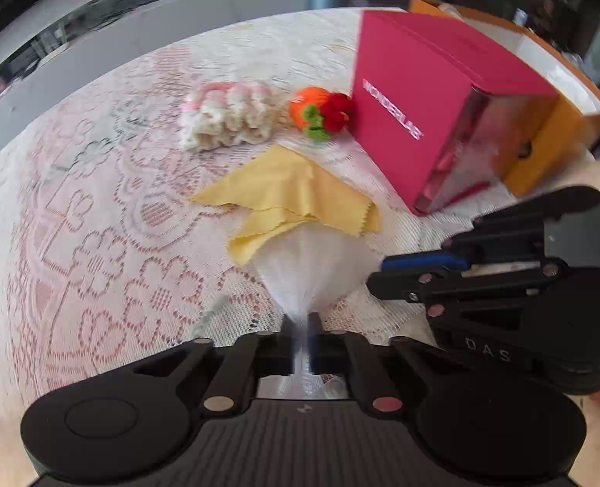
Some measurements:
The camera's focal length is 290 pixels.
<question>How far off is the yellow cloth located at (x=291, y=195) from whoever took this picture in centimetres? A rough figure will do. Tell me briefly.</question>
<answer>It's roughly 20 centimeters from the lens.</answer>
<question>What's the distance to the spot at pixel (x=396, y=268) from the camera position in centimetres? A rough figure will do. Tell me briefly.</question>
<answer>16 centimeters from the camera.</answer>
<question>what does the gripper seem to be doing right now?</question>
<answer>handling a clear plastic bag</answer>
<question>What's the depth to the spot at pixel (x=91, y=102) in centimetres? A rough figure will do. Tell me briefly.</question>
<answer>Around 30 centimeters.</answer>
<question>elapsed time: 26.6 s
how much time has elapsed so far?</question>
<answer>26.6 seconds have elapsed.</answer>
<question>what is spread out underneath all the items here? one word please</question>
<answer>tablecloth</answer>
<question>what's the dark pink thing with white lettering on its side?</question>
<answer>it's a box with wonderlab printed on it.</answer>
